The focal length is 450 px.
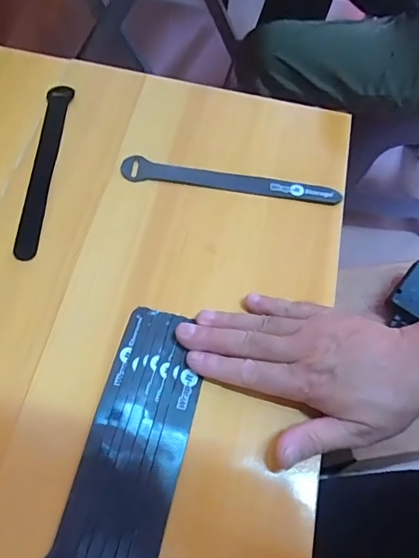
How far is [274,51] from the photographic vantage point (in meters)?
0.67

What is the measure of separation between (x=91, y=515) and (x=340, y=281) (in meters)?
0.52

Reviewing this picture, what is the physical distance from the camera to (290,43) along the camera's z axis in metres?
0.67

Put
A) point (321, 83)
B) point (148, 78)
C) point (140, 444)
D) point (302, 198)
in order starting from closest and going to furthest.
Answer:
point (140, 444) → point (302, 198) → point (148, 78) → point (321, 83)

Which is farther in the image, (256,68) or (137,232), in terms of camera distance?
(256,68)

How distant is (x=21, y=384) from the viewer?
32.0 centimetres

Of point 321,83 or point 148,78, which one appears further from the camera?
point 321,83

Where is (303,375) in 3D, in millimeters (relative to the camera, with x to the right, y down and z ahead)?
(65, 67, 310)

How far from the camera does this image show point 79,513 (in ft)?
0.92

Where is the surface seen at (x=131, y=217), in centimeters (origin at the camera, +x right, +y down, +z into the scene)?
(-6.8, -5.3, 39.1)

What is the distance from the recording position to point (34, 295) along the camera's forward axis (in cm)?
35.3

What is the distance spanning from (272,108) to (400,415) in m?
0.33

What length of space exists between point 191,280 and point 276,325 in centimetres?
8.3

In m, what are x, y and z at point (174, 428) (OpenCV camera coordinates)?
(-0.025, 0.107, 0.315)

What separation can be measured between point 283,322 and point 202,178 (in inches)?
6.24

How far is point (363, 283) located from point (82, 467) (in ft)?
1.74

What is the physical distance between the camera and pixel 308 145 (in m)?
0.52

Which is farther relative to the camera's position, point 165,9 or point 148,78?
point 165,9

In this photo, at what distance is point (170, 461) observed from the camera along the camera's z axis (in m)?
0.31

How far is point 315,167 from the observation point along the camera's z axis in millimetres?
541

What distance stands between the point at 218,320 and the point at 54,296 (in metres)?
0.13

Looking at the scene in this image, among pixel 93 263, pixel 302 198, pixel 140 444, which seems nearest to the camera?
pixel 140 444

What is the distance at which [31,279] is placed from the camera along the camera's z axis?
0.36m
